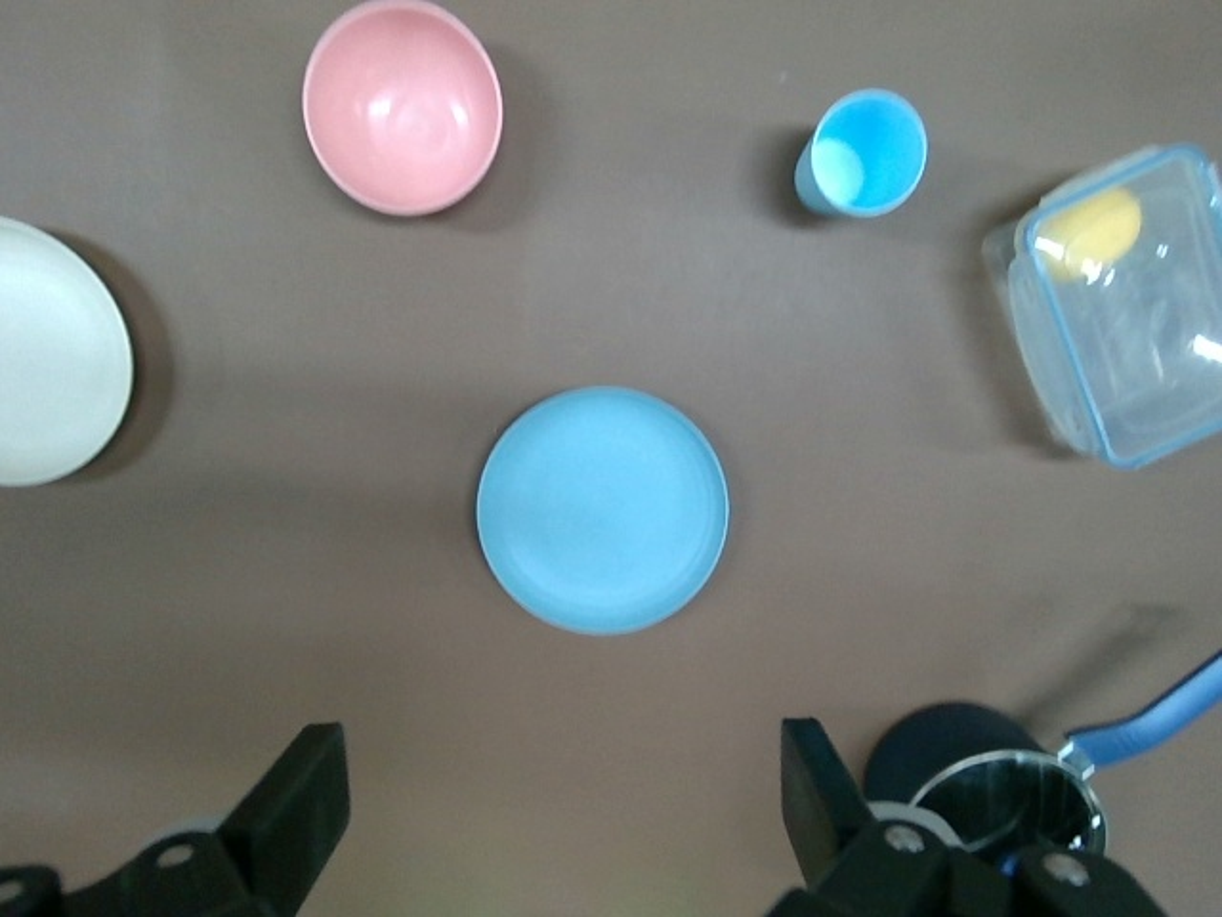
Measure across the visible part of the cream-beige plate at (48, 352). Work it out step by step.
Physical size ≈ 17.4 cm
Opposite edges: (67, 245), (67, 476)
Size in pixels = 476 - 245 = 231 px
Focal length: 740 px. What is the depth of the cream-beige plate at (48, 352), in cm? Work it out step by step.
Depth = focal length * physical size / size in pixels = 740 * 17.4 / 231 = 55.7 cm
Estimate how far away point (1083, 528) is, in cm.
62.4
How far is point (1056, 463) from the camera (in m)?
0.612
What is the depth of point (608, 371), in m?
0.588
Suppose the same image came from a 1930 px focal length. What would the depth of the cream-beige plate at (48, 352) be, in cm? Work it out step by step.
Depth = focal length * physical size / size in pixels = 1930 * 17.4 / 231 = 145.4 cm
